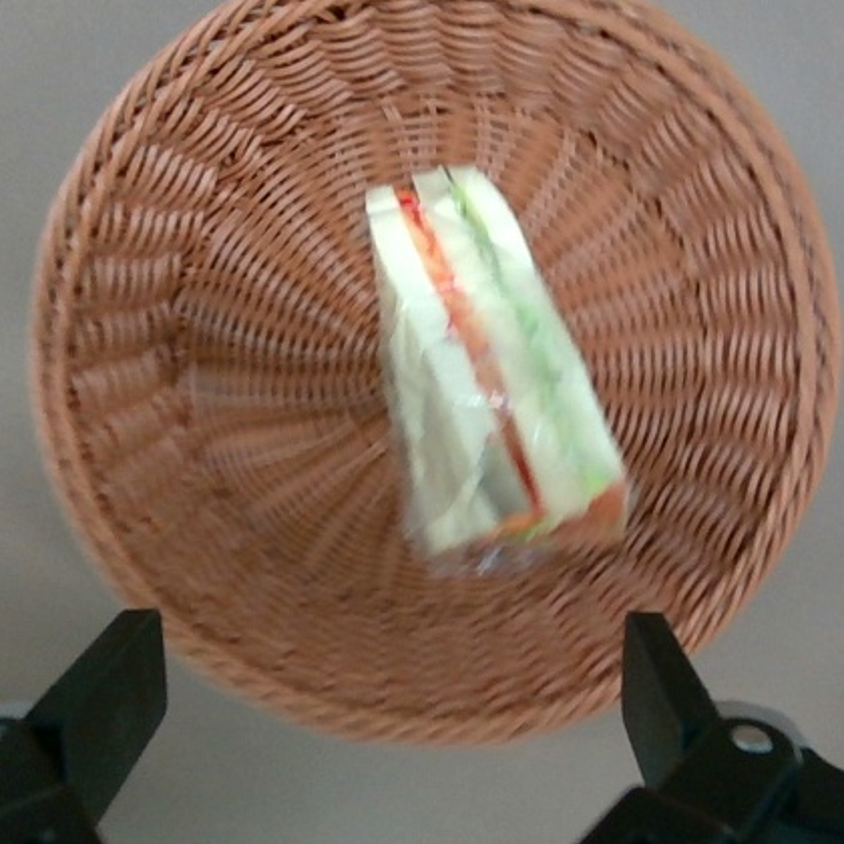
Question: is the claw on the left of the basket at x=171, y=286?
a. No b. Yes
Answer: a.

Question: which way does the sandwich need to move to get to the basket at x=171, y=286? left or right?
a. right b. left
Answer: b.

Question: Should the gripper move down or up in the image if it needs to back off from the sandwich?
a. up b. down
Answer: b.

